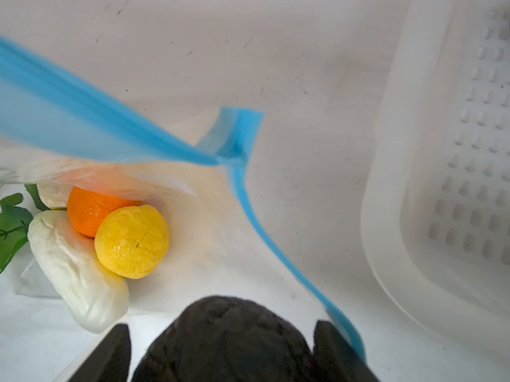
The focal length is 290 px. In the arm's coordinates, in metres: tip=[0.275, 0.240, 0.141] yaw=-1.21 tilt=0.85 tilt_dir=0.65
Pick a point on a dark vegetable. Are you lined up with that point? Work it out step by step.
Dark vegetable: pixel (224, 380)
Spot straight below the gripper: (219, 339)
Gap right in the picture ≈ 0.008 m
Gap up in the picture ≈ -0.005 m
Picture right, in the arm's axes = (cos(yaw), sin(yaw)) = (cos(-1.21), sin(-1.21)) = (0.353, -0.936)
Picture up, in the arm's axes = (-sin(yaw), cos(yaw)) = (0.936, 0.353)
Move = gap right × picture right + gap up × picture up = 0.008 × (0.353, -0.936) + (-0.005) × (0.936, 0.353) = (-0.002, -0.009) m
Target = tip + move = (0.275, 0.240) + (-0.002, -0.009) = (0.273, 0.231) m
Distance to move = √((-0.002)² + (-0.009)²) = 0.009 m
Lined up (within 0.02 m)? 0.009 < 0.02, so yes
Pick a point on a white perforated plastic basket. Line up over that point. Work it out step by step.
White perforated plastic basket: pixel (493, 203)
Spot straight below the gripper: (219, 339)
Gap right in the picture ≈ 0.146 m
Gap up in the picture ≈ 0.060 m
Picture right, in the arm's axes = (cos(yaw), sin(yaw)) = (cos(-1.21), sin(-1.21)) = (0.353, -0.936)
Picture up, in the arm's axes = (-sin(yaw), cos(yaw)) = (0.936, 0.353)
Move = gap right × picture right + gap up × picture up = 0.146 × (0.353, -0.936) + 0.060 × (0.936, 0.353) = (0.108, -0.115) m
Target = tip + move = (0.275, 0.240) + (0.108, -0.115) = (0.383, 0.125) m
Distance to move = √(0.108² + (-0.115)²) = 0.158 m
Lined up before the move (within 0.02 m)? 0.158 ≥ 0.02, so no
